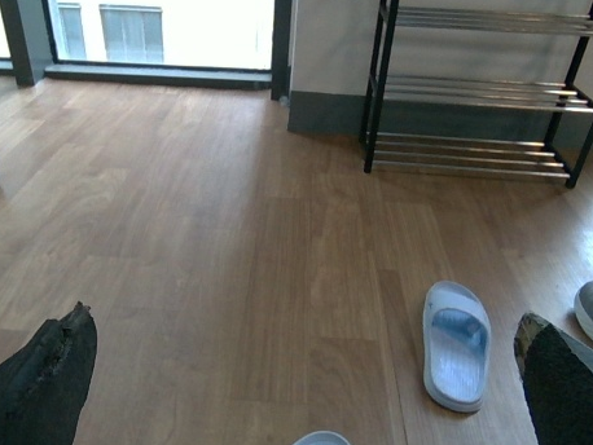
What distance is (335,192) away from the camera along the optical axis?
1163mm

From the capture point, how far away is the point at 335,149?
135.6 centimetres

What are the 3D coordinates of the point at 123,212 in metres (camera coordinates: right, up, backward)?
(-0.359, 0.020, -1.048)

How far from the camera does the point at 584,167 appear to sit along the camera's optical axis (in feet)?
4.386

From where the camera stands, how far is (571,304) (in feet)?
2.885

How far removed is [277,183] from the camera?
1189 millimetres

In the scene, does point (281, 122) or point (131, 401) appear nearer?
point (131, 401)

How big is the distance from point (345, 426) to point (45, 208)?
75.3 centimetres

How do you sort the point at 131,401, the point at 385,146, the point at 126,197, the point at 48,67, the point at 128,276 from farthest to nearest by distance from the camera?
the point at 48,67
the point at 385,146
the point at 126,197
the point at 128,276
the point at 131,401

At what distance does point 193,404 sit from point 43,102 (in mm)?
1297

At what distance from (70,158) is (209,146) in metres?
0.350

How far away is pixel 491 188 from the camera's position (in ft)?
3.979

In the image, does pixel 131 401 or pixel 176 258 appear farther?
pixel 176 258

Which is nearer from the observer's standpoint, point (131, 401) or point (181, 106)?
point (131, 401)

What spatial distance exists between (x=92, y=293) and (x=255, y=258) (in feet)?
0.948

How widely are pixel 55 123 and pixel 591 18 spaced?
1.414m

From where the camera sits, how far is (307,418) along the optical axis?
675mm

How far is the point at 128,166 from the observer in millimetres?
1228

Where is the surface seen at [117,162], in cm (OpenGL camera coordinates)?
(-44.4, 14.9, -124.6)

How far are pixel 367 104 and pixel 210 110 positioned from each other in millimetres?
484

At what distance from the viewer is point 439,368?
74.3cm

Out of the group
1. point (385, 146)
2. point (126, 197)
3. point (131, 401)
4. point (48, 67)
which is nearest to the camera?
point (131, 401)

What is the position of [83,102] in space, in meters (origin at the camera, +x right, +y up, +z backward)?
(-0.684, 0.385, -1.601)
